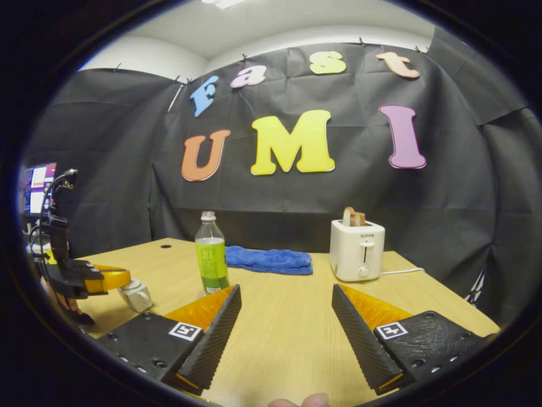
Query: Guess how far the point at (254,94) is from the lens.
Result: ~82.2 cm
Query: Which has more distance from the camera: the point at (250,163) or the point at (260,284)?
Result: the point at (250,163)
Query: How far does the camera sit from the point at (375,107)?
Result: ~52.4 cm
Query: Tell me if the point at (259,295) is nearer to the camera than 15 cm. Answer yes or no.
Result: no
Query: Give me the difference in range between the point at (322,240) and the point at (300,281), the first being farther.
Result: ~22.4 cm
